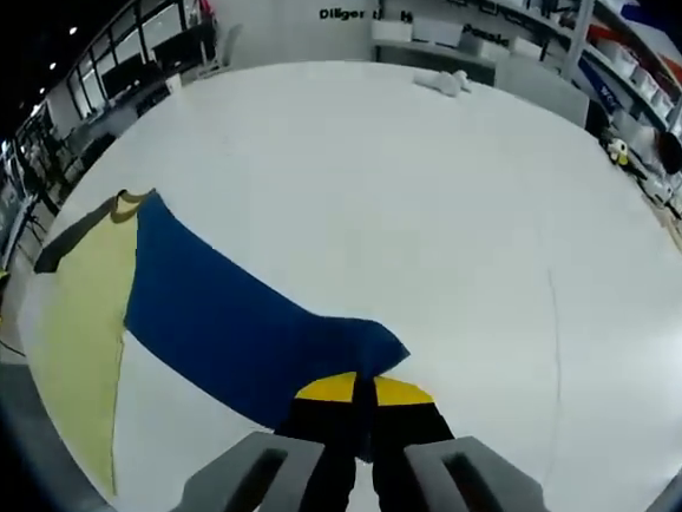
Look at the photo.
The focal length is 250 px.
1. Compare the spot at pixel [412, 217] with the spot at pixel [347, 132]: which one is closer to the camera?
Pretty sure it's the spot at pixel [412, 217].
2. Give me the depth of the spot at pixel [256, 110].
439mm or so.
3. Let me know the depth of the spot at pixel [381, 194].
Estimated at 278mm.
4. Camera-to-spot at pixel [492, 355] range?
It's 173mm away.
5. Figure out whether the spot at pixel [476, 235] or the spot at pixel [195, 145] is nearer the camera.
The spot at pixel [476, 235] is in front.
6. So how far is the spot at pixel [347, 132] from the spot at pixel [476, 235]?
Just about 249mm.
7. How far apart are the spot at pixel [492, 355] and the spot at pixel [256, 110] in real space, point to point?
567mm
